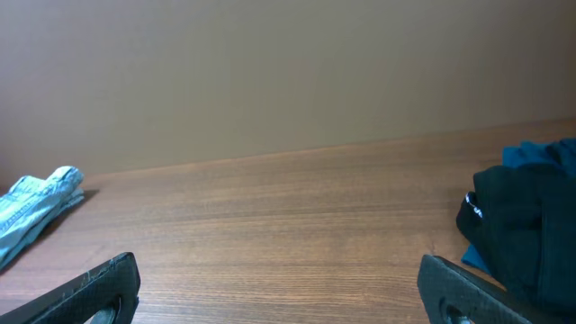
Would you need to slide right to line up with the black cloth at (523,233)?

Yes

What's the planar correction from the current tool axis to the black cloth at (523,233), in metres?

0.230 right and 0.109 down

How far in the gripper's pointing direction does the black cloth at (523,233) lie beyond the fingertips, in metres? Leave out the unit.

0.155

